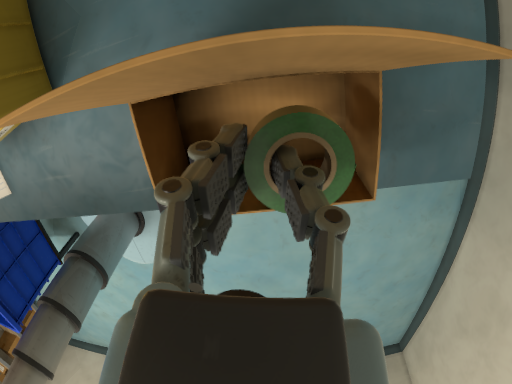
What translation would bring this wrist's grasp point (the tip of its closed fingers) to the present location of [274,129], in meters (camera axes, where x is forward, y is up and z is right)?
(-0.015, 0.017, 0.008)

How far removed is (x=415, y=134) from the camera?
0.728ft

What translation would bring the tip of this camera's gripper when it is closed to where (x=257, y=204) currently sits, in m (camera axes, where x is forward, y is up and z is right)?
(0.040, -0.024, -0.001)

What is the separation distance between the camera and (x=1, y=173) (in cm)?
25.6

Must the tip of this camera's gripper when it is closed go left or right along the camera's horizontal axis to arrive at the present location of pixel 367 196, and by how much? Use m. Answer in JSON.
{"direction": "right", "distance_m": 0.078}

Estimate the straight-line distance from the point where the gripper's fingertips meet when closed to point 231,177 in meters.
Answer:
0.017

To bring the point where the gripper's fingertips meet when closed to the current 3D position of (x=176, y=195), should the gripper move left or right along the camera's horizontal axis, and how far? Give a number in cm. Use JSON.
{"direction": "left", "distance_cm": 3.0}

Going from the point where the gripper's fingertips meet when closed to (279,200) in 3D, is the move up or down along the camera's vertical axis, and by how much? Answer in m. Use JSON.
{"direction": "down", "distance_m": 0.020}

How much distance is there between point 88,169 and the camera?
0.831 feet

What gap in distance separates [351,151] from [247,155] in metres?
0.057

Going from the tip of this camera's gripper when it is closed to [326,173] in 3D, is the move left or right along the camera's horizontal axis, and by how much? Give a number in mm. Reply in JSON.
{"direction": "right", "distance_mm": 39}

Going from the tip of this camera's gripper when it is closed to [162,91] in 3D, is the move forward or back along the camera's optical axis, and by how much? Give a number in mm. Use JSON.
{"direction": "back", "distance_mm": 26}

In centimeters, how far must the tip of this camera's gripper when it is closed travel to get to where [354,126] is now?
10.0

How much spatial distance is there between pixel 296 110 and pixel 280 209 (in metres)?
0.059

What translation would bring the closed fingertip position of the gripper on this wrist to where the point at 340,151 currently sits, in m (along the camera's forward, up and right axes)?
(-0.011, 0.007, 0.044)

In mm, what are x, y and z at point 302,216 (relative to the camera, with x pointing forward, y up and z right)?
(103, -10, 19)

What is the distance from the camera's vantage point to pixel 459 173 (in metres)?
0.240

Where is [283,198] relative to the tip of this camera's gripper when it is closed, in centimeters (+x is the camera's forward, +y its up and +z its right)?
(0.5, -1.9, 1.4)

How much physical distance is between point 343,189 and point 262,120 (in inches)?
2.41

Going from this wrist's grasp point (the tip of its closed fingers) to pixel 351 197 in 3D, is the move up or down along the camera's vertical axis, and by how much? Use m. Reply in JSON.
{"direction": "down", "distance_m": 0.019}
